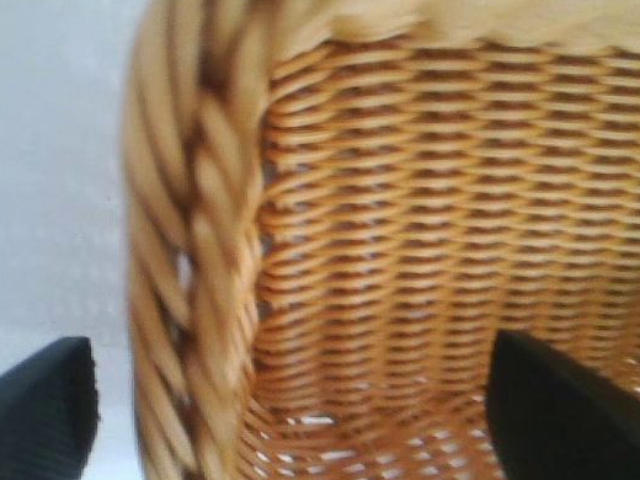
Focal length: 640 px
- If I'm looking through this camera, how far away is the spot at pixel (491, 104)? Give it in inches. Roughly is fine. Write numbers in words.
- seven inches
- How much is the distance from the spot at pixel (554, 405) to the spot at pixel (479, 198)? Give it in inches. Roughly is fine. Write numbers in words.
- four inches
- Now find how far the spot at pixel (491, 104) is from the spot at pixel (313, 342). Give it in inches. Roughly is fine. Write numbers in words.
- three inches
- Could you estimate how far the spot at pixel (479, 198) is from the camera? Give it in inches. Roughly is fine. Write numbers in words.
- eight inches
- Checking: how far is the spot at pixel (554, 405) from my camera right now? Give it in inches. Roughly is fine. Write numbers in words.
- four inches
